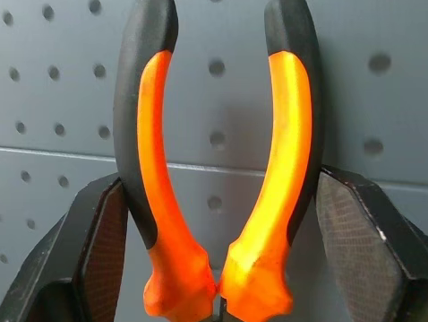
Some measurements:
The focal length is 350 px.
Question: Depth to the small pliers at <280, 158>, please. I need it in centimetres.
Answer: 9.1

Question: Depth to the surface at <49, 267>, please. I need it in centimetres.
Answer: 6.2

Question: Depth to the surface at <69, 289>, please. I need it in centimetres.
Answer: 6.0

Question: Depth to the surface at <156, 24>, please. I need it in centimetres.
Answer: 8.4

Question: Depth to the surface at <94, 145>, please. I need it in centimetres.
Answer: 15.8

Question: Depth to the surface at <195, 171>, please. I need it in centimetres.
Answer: 14.5

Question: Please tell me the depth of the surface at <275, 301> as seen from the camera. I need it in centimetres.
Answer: 9.0

